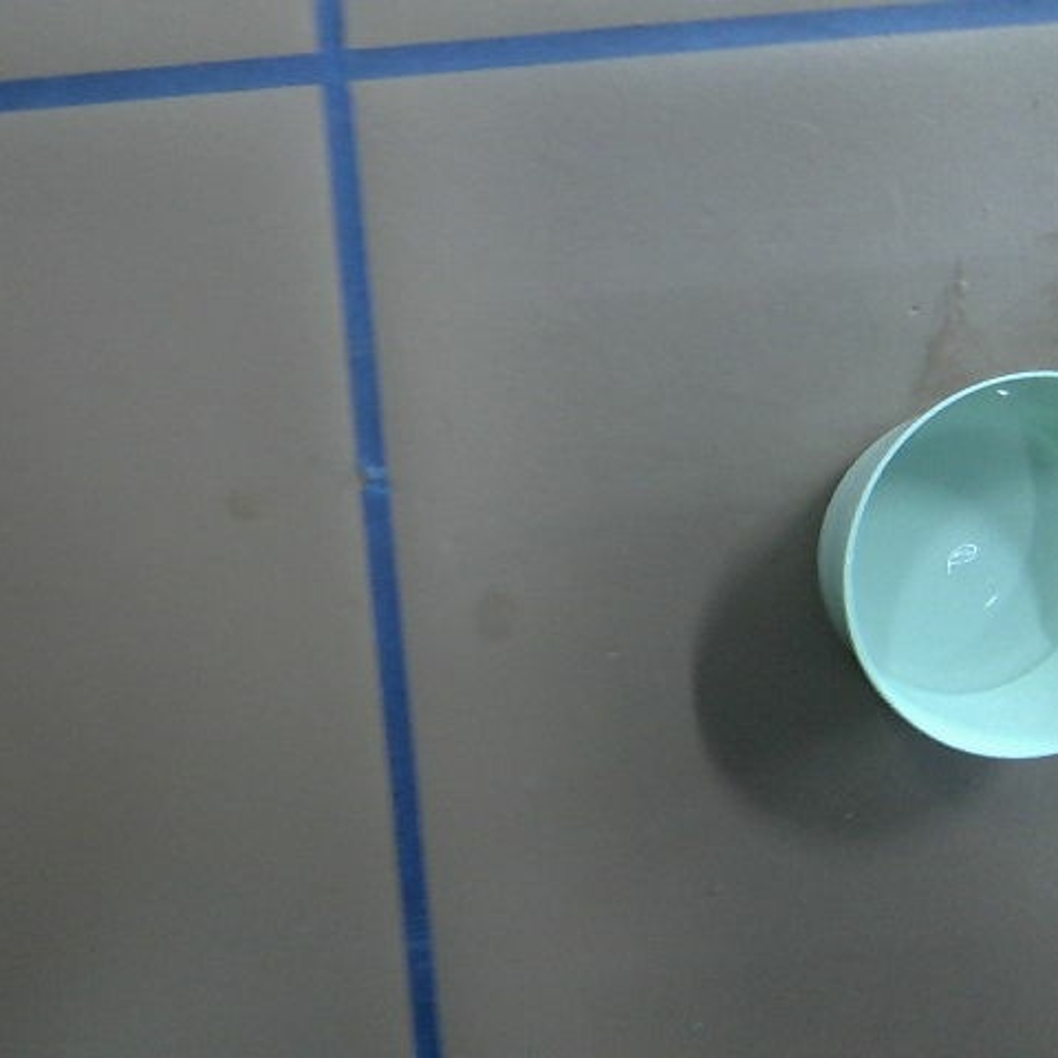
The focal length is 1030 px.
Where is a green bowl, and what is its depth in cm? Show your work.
Location: (981, 563)
Opposite edges: (970, 386), (970, 752)
Size in the image = 752 - 386 = 366 px
Physical size ≈ 12.0 cm
Distance from the camera = focal length · physical size / size in the image = 1030 · 12.0 / 366 = 33.8 cm
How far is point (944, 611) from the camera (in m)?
0.350
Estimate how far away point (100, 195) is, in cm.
32.8
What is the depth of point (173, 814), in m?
0.348
